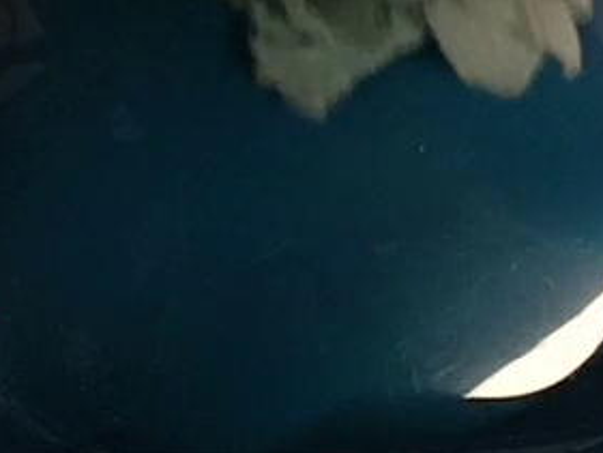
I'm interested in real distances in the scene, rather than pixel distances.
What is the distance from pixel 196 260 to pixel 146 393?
2.0 centimetres

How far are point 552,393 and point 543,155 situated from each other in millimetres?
35

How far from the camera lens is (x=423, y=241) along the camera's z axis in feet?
0.341

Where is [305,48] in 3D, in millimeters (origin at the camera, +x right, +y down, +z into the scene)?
(0, -23, 95)

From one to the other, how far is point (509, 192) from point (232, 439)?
0.171 feet

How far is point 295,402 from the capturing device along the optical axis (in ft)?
0.340

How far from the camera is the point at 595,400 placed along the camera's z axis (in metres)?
0.105

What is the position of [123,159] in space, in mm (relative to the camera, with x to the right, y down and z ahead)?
(-24, -9, 101)

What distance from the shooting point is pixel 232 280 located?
0.103 metres

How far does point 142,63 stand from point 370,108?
0.031 metres

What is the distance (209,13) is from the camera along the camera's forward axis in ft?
0.324

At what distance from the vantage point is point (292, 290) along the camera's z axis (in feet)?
0.339

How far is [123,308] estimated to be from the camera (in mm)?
102

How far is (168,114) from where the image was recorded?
3.95 inches

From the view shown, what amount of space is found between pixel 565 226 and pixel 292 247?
39 millimetres

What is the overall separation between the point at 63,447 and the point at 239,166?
0.152 feet

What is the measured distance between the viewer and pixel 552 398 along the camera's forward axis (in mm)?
105

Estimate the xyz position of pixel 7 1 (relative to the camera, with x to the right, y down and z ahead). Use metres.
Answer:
(-0.041, -0.031, 0.097)
